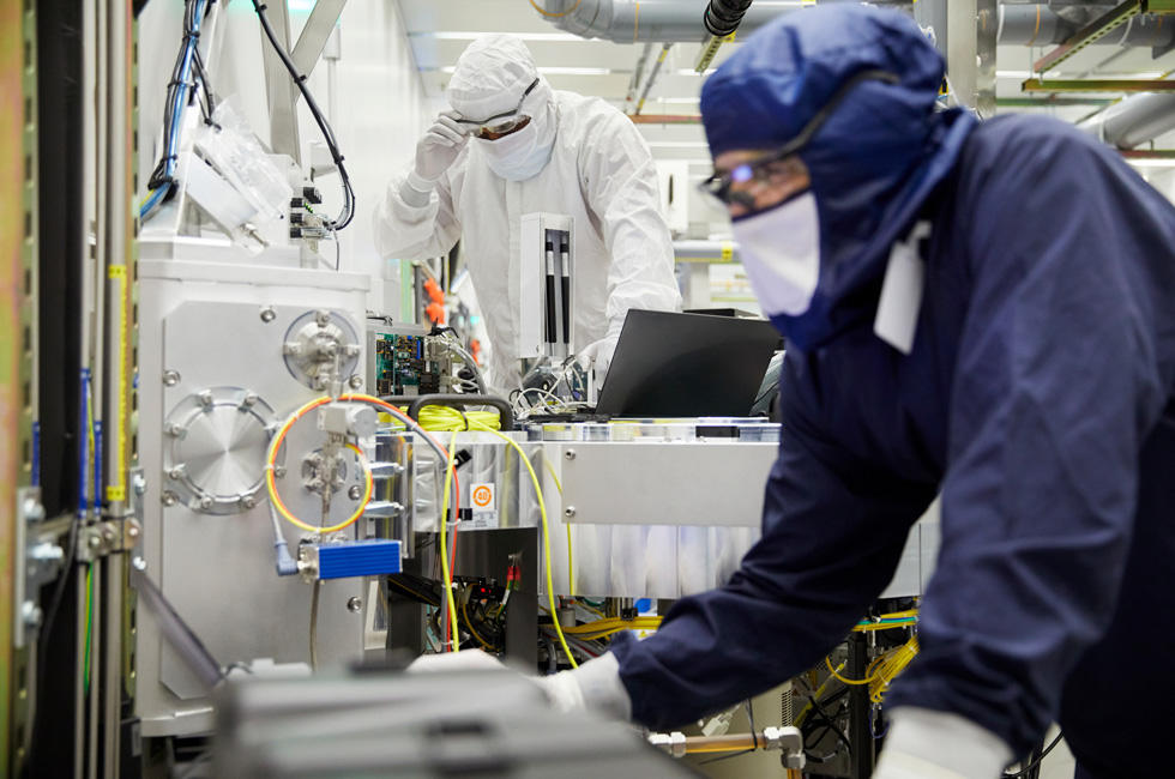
**Question:** What length does the black laptop near (687, 364) have?
**Answer:** 34 cm

**Question:** how long is the white glove near (556, 688) actually, not in the image
**Answer:** 27 cm

**Question:** What is the distance between the camera and the white glove near (556, 688)?
**Answer:** 163 cm

**Question:** Where along the depth axis is the white face mask near (782, 254), counting from the camera?
**Answer:** 149 cm

